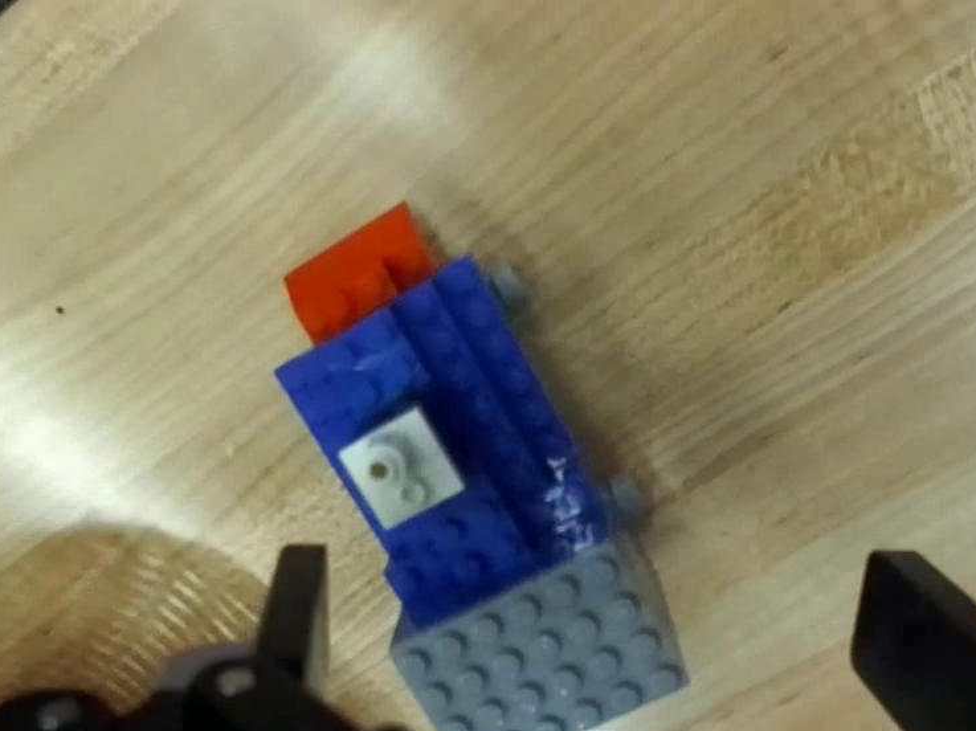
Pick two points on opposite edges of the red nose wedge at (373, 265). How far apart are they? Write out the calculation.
True size ≈ 3.2 cm
Endpoints: (294, 314), (423, 235)
Apparent size = √((423 − 294)² + (314 − 235)²) = 151 px
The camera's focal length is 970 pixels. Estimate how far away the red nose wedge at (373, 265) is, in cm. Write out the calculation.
Distance from the camera = focal length × true size / apparent size = 970 × 3.2 / 151 = 20.6 cm
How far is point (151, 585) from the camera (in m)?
0.26
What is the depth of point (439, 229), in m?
0.22
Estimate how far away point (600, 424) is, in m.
0.23
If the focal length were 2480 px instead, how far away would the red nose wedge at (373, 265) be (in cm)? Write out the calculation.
Distance from the camera = focal length × true size / apparent size = 2480 × 3.2 / 151 = 52.6 cm
